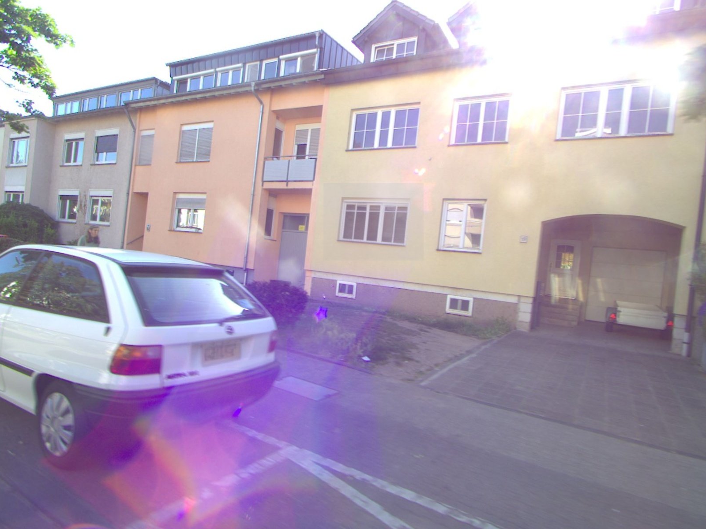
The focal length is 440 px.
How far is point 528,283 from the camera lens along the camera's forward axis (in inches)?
477

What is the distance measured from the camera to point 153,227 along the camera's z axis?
20174mm

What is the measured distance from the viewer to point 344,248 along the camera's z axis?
49.4 ft

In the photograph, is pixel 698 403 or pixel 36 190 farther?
pixel 36 190

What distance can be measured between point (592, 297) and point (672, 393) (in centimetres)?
1041

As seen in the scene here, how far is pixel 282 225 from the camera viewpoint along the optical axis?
18302 millimetres

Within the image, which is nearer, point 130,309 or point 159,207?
point 130,309

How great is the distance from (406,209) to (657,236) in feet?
28.9

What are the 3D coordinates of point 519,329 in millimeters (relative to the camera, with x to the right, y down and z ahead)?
(4637, 1754, 12248)

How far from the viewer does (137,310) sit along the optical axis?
2670 mm

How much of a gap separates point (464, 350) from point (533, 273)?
4286 millimetres

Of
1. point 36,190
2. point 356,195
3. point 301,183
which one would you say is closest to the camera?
point 356,195

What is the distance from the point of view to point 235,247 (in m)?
17.6

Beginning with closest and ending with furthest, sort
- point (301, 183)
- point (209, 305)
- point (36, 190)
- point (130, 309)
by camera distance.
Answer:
1. point (130, 309)
2. point (209, 305)
3. point (301, 183)
4. point (36, 190)

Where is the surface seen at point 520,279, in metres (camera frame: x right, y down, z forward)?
(4.62, 0.40, 12.22)

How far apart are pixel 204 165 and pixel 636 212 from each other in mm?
15791

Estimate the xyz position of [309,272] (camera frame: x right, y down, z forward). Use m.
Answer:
(-1.60, 0.29, 15.87)

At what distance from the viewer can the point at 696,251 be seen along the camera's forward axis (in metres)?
10.2

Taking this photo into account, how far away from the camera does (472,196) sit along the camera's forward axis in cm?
1301

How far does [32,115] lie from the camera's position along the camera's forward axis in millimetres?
8582

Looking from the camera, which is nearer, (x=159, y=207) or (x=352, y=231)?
(x=352, y=231)

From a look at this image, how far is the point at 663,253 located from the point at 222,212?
16.5m

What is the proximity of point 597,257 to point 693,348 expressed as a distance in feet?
22.2
